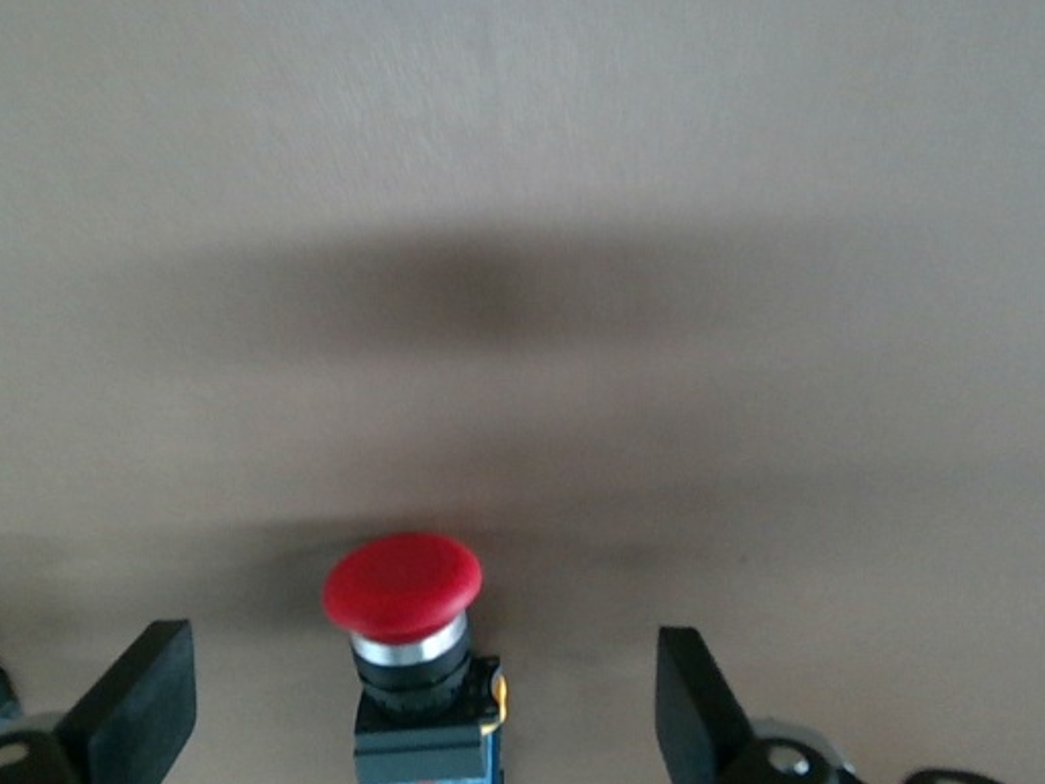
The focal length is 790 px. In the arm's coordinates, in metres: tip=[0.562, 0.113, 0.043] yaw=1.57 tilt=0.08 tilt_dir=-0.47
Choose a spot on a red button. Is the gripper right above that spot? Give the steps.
Red button: pixel (394, 591)
Spot straight below the gripper: (442, 587)
Error right in the image ≈ -0.012 m
Error up in the image ≈ -0.002 m
Image right, in the arm's axes = (cos(yaw), sin(yaw)) = (cos(1.57), sin(1.57)) = (0.001, 1.000)
Image up, in the arm's axes = (-sin(yaw), cos(yaw)) = (-1.000, 0.001)
Move = error right × image right + error up × image up = -0.012 × (0.001, 1.000) + (-0.002) × (-1.000, 0.001) = (0.002, -0.012) m
Goal = tip + move = (0.562, 0.113) + (0.002, -0.012) = (0.564, 0.101) m
Distance to move = √(0.002² + (-0.012)²) = 0.012 m
Lined up (within 0.02 m)? 0.012 < 0.02, so yes
